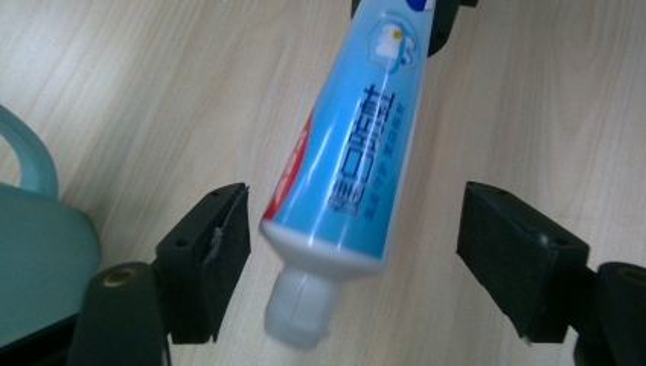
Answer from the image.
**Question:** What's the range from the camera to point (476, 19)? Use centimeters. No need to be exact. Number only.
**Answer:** 19

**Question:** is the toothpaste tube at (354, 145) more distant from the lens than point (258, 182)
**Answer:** No

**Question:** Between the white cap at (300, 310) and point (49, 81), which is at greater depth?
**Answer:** point (49, 81)

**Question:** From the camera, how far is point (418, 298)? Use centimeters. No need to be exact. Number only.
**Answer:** 16

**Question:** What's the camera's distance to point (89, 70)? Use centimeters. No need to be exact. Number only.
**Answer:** 20

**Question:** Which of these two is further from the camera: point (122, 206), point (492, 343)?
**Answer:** point (122, 206)

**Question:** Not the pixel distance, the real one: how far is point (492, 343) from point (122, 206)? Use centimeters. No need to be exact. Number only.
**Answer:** 20

